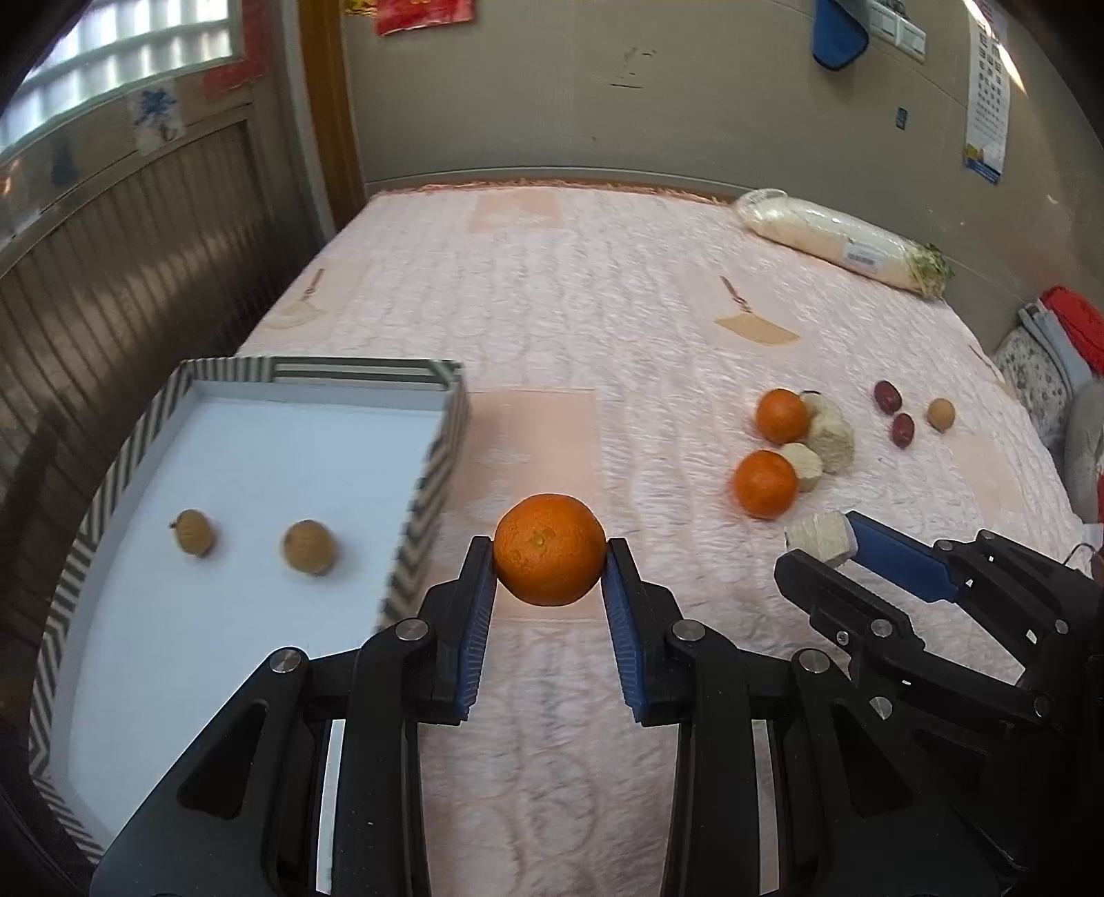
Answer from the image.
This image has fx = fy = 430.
With sorted(objs, key=lambda o: o.x), would the small brown fruit near (308, 543) appear before or after a detection at the image's centre column? Answer: Before
Which horizontal direction in the image must a gripper holding the tangerine near (550, 543) go to deliver it to the small brown fruit near (308, 543), left or right? Answer: Left
